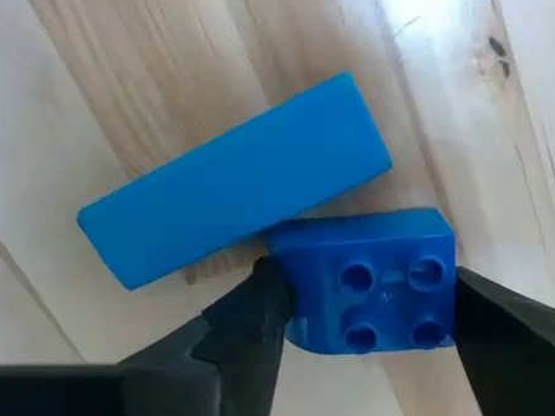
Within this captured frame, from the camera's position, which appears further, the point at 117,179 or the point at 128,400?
the point at 117,179

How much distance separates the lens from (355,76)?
93mm

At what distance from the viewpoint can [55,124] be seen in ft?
0.342

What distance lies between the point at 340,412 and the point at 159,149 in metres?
0.096

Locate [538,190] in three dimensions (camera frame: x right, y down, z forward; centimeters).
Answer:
(6.8, -0.5, 9.8)

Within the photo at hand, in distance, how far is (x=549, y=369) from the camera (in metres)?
0.057

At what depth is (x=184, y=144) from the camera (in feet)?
0.337

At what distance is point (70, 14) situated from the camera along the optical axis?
0.096 meters

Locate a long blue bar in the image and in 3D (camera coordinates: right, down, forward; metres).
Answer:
(231, 198), at (-0.010, -0.002, 0.089)

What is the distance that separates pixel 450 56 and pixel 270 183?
2.02 inches

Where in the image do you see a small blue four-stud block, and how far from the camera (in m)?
(368, 297), 0.091 m

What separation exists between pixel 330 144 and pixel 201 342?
0.147 ft

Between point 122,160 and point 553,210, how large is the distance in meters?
0.112

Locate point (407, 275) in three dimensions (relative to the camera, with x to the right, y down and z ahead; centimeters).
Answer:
(2.9, 1.5, 8.7)

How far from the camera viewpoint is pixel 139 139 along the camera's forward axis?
103mm

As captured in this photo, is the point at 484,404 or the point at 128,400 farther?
the point at 484,404

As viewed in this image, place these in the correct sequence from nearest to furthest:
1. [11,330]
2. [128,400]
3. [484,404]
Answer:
[128,400]
[484,404]
[11,330]

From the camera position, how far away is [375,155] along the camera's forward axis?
83 mm

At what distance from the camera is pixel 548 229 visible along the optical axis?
101 mm
